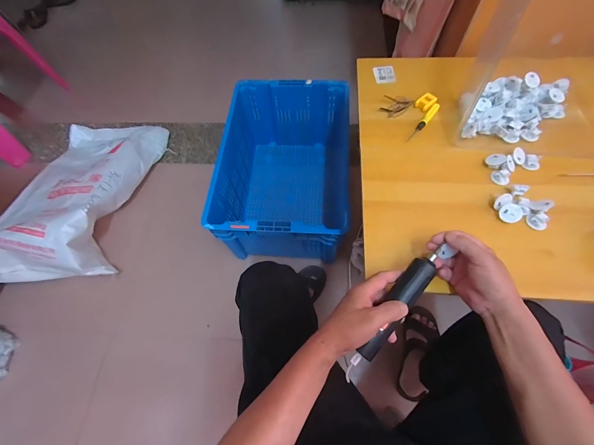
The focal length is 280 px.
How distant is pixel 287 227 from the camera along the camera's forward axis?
2.406ft

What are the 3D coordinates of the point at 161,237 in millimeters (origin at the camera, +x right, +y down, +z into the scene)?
(-558, 61, 1152)

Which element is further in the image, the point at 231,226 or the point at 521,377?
the point at 231,226

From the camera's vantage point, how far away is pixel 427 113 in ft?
1.977

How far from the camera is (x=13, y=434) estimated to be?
0.835 metres

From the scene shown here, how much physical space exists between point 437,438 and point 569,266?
354 mm

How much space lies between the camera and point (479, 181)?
53.6cm

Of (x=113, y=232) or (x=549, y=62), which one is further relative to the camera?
(x=113, y=232)

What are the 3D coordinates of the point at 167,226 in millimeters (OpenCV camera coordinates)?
(-539, 18, 1166)

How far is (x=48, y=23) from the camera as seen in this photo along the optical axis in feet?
5.965

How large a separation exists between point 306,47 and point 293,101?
74.3 centimetres

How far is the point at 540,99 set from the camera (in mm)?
564

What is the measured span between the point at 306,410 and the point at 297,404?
22 mm

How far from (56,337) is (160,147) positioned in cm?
80.3

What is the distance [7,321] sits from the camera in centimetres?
96.4

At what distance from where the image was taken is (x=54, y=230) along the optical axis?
2.881ft

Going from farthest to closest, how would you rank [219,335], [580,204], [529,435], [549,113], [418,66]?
[219,335] → [418,66] → [549,113] → [580,204] → [529,435]

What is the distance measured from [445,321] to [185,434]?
82.9 cm

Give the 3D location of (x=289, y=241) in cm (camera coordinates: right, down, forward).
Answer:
(-2.3, 6.2, 91.2)

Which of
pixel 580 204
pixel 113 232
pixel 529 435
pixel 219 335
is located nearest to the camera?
pixel 529 435

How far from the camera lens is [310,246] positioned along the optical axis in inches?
36.30

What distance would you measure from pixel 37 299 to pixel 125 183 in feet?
1.639
